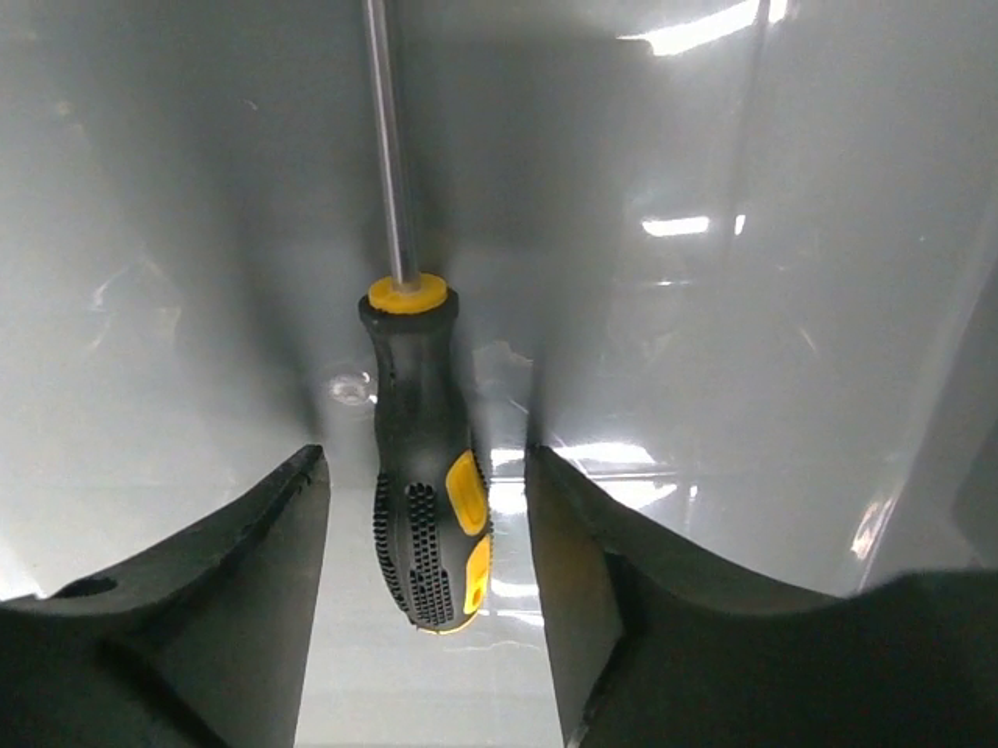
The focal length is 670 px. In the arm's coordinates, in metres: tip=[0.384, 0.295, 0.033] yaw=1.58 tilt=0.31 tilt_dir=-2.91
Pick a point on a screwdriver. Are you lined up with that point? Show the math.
Screwdriver: at (431, 494)
Going straight down, the gripper lands at: (428, 458)
Error right in the picture: about 0.002 m
Error up in the picture: about 0.003 m
Picture right, in the arm's axes = (cos(yaw), sin(yaw)) = (cos(1.58), sin(1.58)) = (-0.009, 1.000)
Picture up, in the arm's axes = (-sin(yaw), cos(yaw)) = (-1.000, -0.009)
Move = error right * picture right + error up * picture up = 0.002 * (-0.009, 1.000) + 0.003 * (-1.000, -0.009) = (-0.003, 0.002) m
Goal = tip + move = (0.384, 0.295) + (-0.003, 0.002) = (0.381, 0.297) m
Distance to move = sqrt((-0.003)^2 + 0.002^2) = 0.004 m
Lined up (within 0.02 m)? 0.004 < 0.02, so yes
